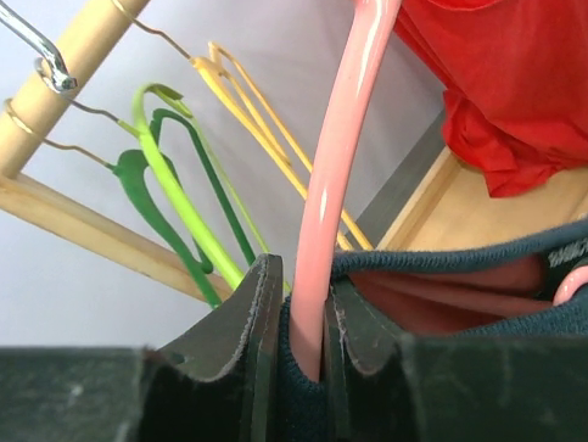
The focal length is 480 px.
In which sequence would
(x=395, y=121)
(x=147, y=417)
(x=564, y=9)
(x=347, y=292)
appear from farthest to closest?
(x=395, y=121) → (x=564, y=9) → (x=347, y=292) → (x=147, y=417)

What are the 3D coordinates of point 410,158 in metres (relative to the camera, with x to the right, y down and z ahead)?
(0.206, -0.110, 0.835)

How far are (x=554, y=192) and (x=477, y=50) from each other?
240 mm

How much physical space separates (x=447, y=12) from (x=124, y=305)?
565 mm

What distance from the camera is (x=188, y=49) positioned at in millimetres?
569

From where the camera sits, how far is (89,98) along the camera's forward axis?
1.765ft

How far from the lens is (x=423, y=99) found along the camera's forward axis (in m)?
0.809

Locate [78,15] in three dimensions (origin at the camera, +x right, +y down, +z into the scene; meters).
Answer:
(-0.137, -0.131, 0.302)

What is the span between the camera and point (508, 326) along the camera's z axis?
140 millimetres

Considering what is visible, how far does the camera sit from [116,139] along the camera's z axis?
1.900 feet

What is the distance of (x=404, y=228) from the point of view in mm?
732

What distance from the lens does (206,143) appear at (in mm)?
636

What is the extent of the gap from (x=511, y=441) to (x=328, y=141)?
0.080 m

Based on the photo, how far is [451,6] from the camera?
506 mm

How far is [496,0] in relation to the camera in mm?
448

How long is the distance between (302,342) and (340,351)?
29mm

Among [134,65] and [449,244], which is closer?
[134,65]

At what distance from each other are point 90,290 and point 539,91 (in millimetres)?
611

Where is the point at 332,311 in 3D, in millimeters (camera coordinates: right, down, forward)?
(8, 18, 98)

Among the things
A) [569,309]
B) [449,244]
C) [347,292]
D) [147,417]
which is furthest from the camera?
[449,244]

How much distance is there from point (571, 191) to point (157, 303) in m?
0.604

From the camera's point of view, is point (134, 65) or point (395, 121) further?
point (395, 121)
